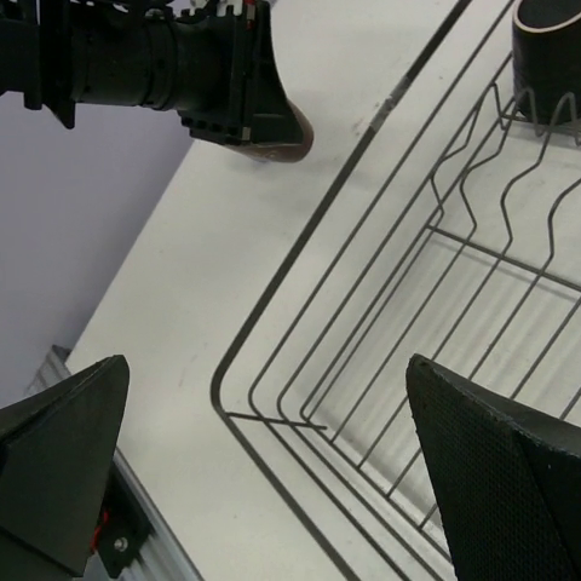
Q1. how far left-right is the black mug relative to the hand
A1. 7.6 inches to the right.

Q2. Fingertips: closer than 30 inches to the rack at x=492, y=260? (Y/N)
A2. Y.

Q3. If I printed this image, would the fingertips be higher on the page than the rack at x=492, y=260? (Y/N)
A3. N.

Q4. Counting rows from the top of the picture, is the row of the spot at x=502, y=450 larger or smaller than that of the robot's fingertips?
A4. Larger.

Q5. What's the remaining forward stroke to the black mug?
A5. 9.2 inches.

